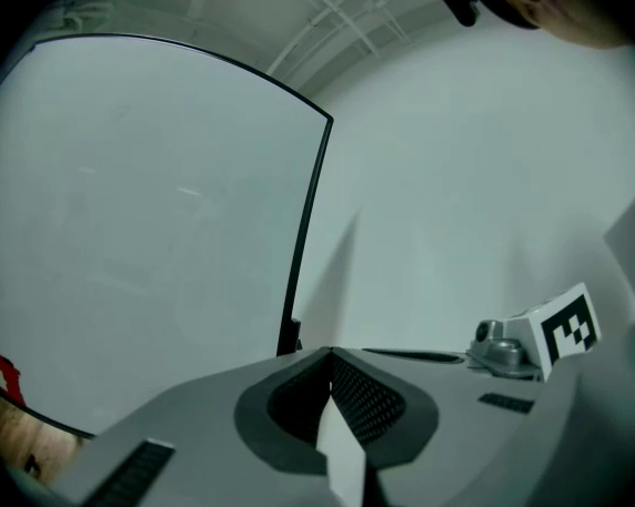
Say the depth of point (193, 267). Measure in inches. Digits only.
14.5

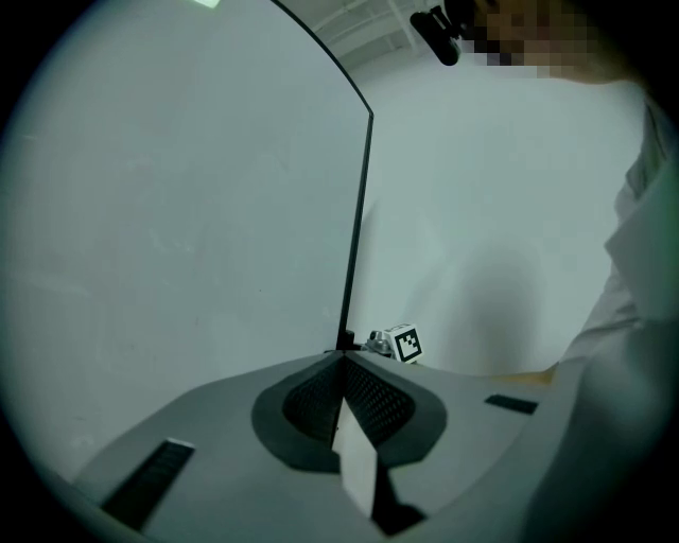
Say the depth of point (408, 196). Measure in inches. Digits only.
22.3

